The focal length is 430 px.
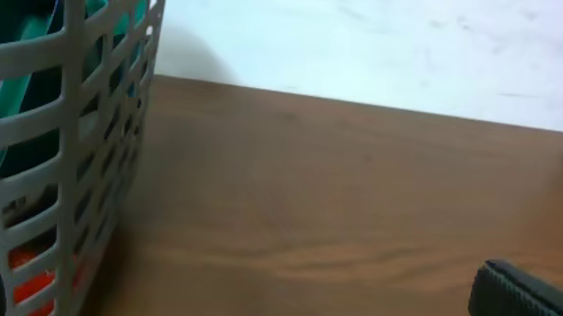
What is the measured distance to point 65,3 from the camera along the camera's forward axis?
11.7 cm

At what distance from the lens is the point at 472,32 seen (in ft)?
1.971

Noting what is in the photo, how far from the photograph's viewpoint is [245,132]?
50.3cm

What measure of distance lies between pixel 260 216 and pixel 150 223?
3.72 inches

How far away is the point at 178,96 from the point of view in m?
0.550

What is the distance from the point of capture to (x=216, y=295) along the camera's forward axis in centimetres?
29.7

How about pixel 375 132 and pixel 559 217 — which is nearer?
pixel 559 217

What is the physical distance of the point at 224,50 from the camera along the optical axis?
58.9 centimetres

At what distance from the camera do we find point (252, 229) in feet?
1.184

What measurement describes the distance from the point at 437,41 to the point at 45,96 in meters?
0.557

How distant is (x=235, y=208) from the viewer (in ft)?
1.247

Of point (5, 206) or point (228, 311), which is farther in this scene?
point (228, 311)

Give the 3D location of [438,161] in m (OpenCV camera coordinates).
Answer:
(0.187, 0.003, 0.534)

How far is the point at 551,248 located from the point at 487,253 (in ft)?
0.250

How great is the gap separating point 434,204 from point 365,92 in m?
0.239

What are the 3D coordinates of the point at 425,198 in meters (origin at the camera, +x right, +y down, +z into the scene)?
(0.146, 0.041, 0.456)

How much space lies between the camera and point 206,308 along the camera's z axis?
0.287 meters

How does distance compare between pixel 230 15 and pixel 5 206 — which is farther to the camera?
pixel 230 15

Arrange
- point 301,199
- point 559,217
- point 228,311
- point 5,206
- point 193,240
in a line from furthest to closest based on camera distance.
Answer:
point 559,217 → point 301,199 → point 193,240 → point 228,311 → point 5,206

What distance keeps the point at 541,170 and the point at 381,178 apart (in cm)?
23.5

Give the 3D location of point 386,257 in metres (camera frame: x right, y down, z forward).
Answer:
(0.086, 0.082, 0.367)

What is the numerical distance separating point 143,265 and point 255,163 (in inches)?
6.93

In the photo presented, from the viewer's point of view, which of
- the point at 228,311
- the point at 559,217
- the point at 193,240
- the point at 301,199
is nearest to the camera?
the point at 228,311
